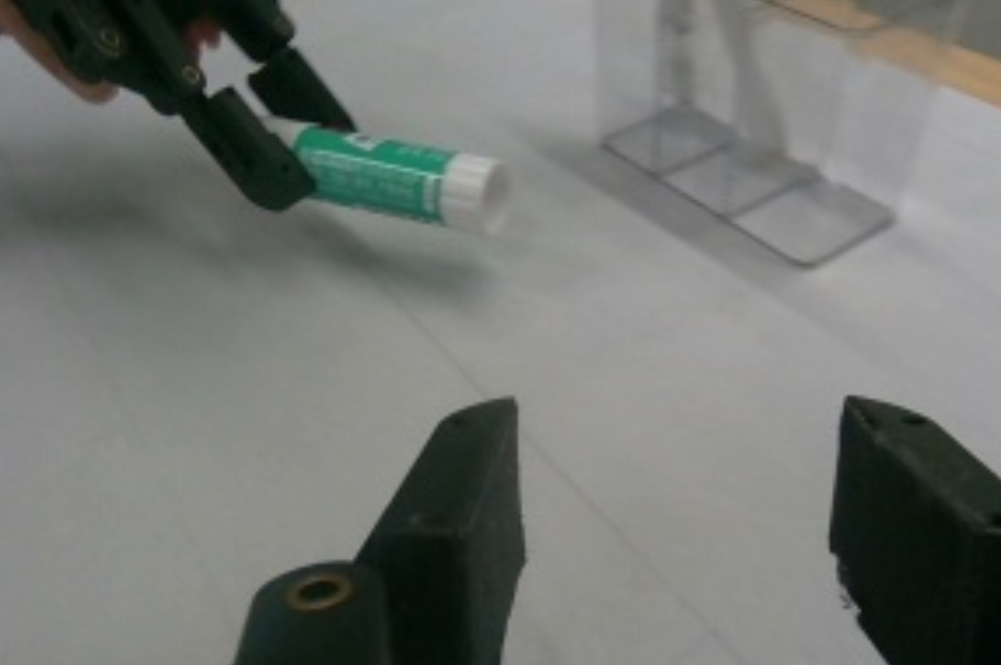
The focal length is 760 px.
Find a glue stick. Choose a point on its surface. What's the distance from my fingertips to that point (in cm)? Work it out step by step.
Where the fingertips would meet: pixel (671, 459), depth: about 11.2 cm
Glue stick: pixel (397, 169), depth: about 24.9 cm
Ahead = object depth - fingertip depth = 24.9 - 11.2 = 13.7 cm
Right of the fingertips: about -7.9 cm
Down from the fingertips: about -8.7 cm
Straight-line distance = sqrt(ahead^2 + right^2 + down^2) = sqrt(13.7^2 + (-7.9)^2 + (-8.7)^2) = 18.0 cm
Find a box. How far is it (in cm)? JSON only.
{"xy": [747, 169], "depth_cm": 27.8}
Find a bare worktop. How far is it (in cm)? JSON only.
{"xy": [134, 432], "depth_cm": 23.1}
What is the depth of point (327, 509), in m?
0.211
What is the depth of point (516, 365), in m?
0.249
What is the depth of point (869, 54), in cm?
22.4
